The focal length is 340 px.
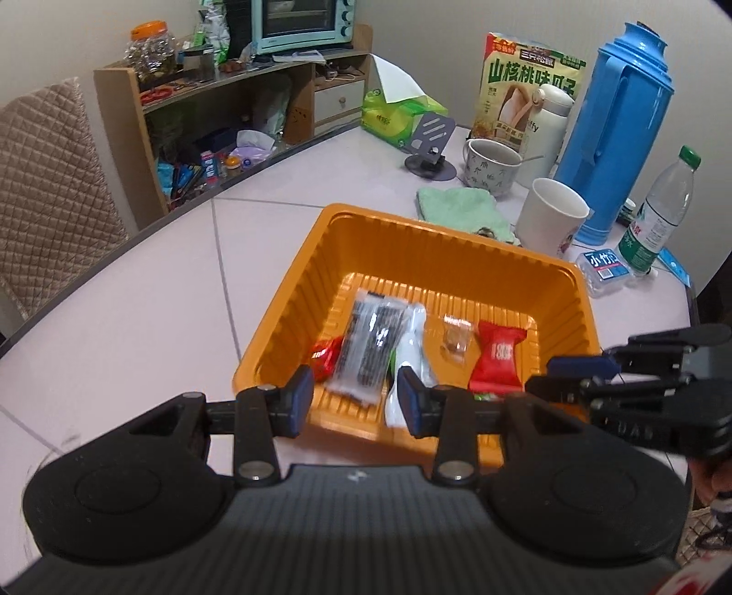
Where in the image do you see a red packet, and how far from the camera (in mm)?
[497,359], 274 mm

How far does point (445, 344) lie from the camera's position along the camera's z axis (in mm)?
301

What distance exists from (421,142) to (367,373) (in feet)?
1.259

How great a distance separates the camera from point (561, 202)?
39.0 cm

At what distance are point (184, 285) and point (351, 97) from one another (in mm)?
1108

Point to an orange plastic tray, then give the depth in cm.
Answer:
(438, 248), 32.5 cm

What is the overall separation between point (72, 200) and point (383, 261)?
878 millimetres

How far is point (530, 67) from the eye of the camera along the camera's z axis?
0.444 meters

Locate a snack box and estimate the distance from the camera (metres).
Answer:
(526, 78), 0.460 metres

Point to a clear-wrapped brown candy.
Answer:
[455, 342]

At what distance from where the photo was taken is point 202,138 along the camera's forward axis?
1.021 meters

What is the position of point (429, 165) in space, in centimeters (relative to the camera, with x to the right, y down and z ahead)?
(12.2, -20.5, 53.3)

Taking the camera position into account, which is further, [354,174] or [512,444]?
[354,174]

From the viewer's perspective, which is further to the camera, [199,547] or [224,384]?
[224,384]

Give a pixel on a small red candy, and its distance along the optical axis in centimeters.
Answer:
(324, 359), 26.8 centimeters

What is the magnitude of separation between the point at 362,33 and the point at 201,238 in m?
1.137

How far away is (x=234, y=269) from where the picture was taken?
0.356 m

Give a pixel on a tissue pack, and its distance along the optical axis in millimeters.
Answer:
[398, 114], 534 millimeters

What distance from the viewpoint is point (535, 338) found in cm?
32.0

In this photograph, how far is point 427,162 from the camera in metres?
0.537

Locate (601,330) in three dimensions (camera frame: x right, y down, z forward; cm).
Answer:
(30.1, 5.1, 33.7)

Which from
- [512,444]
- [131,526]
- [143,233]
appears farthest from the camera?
[143,233]

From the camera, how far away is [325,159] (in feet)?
1.739
